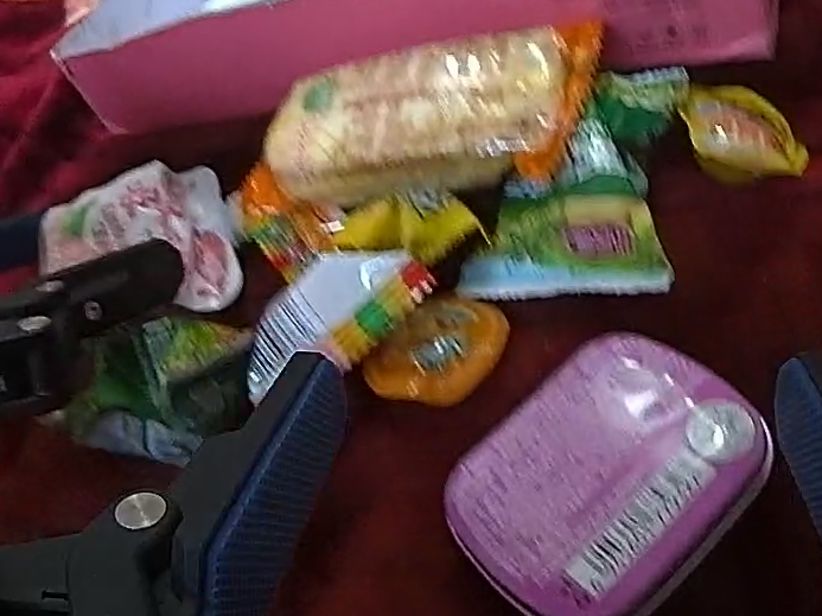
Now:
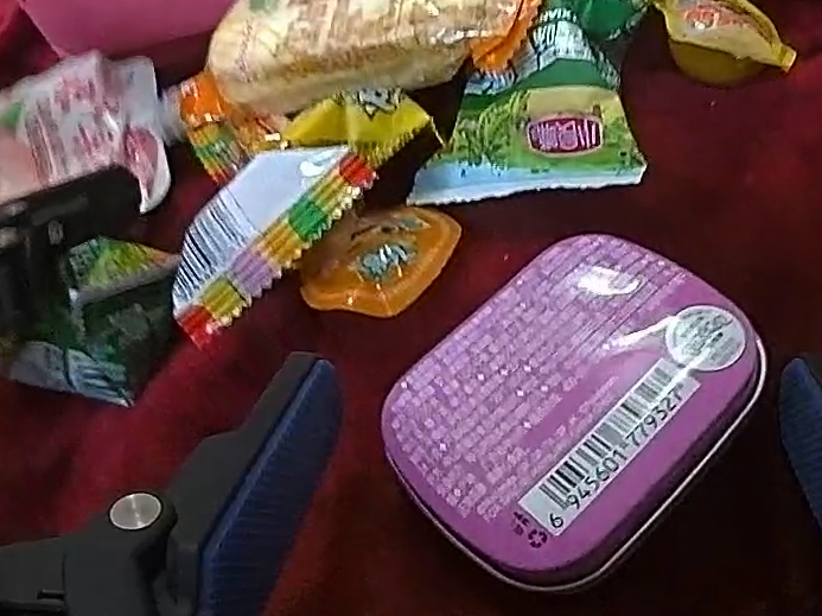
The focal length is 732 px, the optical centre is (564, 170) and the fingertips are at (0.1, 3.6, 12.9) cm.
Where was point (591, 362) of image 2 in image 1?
[624, 451]
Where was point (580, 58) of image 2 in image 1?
[613, 172]
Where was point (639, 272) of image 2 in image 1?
[664, 369]
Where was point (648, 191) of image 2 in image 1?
[673, 294]
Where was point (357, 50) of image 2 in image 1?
[410, 158]
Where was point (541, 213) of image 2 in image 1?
[579, 313]
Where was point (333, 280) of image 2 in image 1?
[394, 368]
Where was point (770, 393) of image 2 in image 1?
[777, 469]
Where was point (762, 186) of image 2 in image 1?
[775, 285]
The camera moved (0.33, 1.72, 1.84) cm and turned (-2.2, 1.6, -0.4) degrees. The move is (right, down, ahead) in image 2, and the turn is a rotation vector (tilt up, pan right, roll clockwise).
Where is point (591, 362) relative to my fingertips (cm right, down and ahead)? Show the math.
Match in image 1: (624, 451)
Lens distortion: too large to triangulate
Estimated depth ≈ 11.2 cm
Right of the camera = (x - centre x) * depth / focal length = (591 - 564) * 11.2 / 732 = 0.4 cm
Down from the camera = (y - centre y) * depth / focal length = (362 - 170) * 11.2 / 732 = 2.9 cm
Offset = (right, down, depth) - fingertips = (0.4, 2.9, 11.2) - (0.1, 3.6, 12.9) = (0.3, -0.7, -1.7) cm
Would closing now pinch that exact spot? maybe
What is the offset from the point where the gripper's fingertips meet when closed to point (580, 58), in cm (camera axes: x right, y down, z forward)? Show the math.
Match in image 1: (613, 172)
Lens distortion: small
With the camera's turn undone = (613, 172) rotated by (2.2, -1.6, 0.4) degrees = (593, 144)
Shift in y = 144 - 58 = 86 px
Pixels from centre = 144 - 170 = -26 px
Depth = (focal length * move down - pixels from centre * move ahead) / shift = (732 * 1.72 - (-26) * 1.84) / 86 = (1259.04 - (-47.84)) / 86 = 1306.88 / 86 = 15.2 cm
Right of the camera = (x - centre x) * depth / focal length = (580 - 564) * 15.2 / 732 = 0.3 cm
Down from the camera = (y - centre y) * depth / focal length = (58 - 170) * 15.2 / 732 = -2.3 cm
Offset = (right, down, depth) - fingertips = (0.3, -2.3, 15.2) - (0.1, 3.6, 12.9) = (0.2, -5.9, 2.3) cm
Would closing now pinch that exact spot? no
